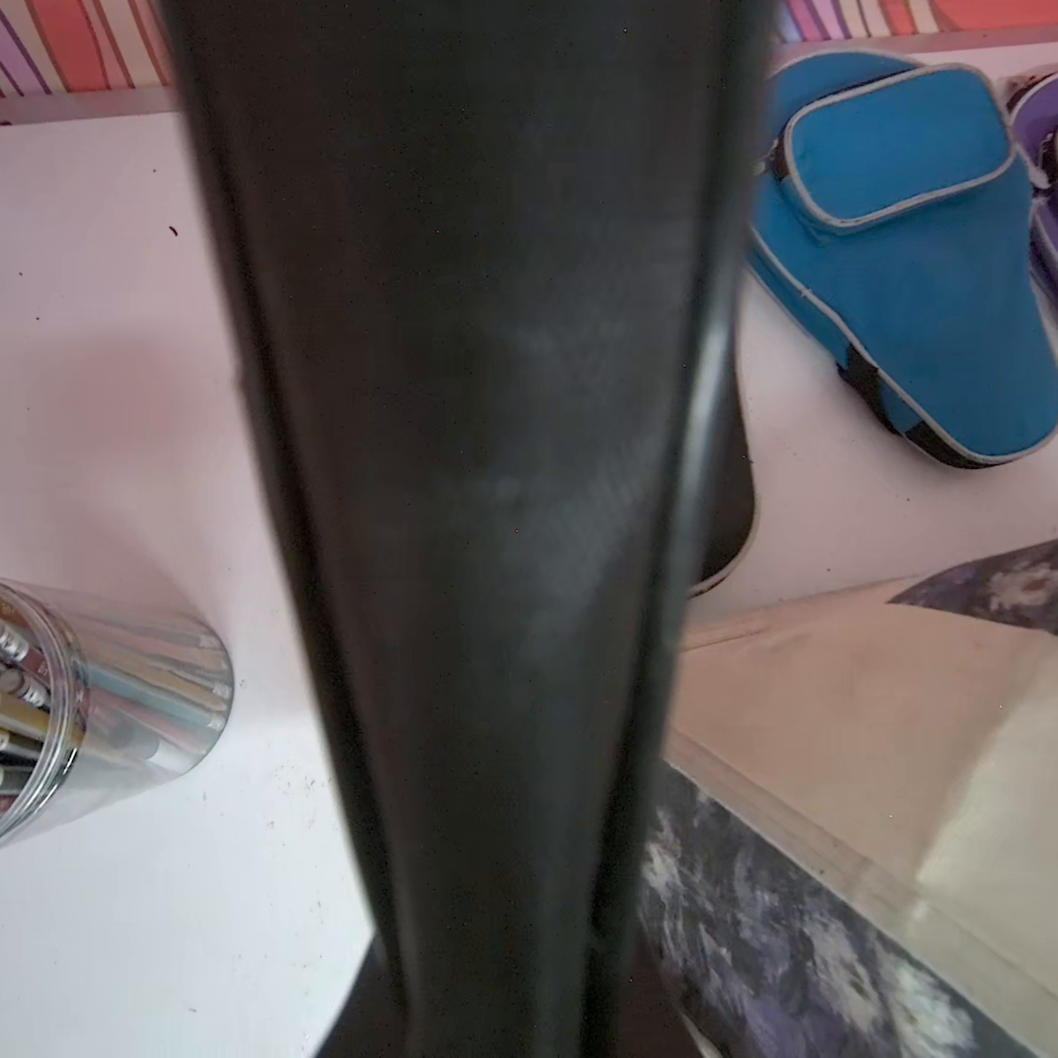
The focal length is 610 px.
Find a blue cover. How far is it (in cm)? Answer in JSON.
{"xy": [890, 250], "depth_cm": 38.3}
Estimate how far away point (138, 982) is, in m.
0.297
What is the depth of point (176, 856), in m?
0.310
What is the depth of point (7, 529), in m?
0.339
